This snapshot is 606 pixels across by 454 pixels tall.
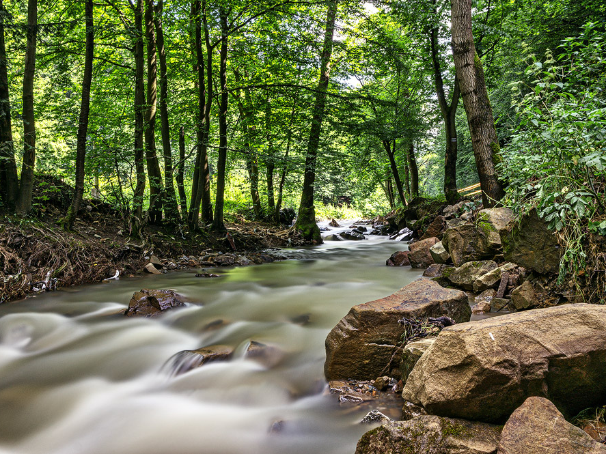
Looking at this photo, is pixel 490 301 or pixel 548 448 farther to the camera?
pixel 490 301

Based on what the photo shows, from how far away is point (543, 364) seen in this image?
7.23ft

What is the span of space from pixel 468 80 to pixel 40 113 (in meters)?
10.9

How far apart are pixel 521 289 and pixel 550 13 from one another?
13.0 meters

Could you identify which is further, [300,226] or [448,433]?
[300,226]

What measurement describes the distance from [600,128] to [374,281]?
451 cm

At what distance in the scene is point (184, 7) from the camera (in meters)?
10.0

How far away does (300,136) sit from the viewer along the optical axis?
41.2 feet

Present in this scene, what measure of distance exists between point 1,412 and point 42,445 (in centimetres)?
72

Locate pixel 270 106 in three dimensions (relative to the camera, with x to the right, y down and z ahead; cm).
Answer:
(-104, -390, 1161)

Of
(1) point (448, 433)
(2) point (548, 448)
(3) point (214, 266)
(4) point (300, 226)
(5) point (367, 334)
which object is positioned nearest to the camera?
(2) point (548, 448)

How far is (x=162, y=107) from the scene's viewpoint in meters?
9.97

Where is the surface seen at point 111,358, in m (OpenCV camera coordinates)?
(-2.17, 1.49, 4.02)

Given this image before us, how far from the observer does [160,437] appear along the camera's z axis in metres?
2.70

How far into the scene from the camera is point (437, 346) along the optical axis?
245 centimetres

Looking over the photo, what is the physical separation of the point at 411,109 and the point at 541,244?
11753mm

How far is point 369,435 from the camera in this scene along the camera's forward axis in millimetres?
2142

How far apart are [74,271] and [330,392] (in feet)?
18.8

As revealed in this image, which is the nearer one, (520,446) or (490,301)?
(520,446)

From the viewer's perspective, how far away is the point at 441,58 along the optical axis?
44.6 feet

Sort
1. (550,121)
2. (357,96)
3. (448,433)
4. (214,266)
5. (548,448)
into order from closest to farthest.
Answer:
(548,448) → (448,433) → (550,121) → (214,266) → (357,96)

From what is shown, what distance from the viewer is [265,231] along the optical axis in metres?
14.6

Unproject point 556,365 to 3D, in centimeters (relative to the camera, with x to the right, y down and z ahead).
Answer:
(154, 85, 223)
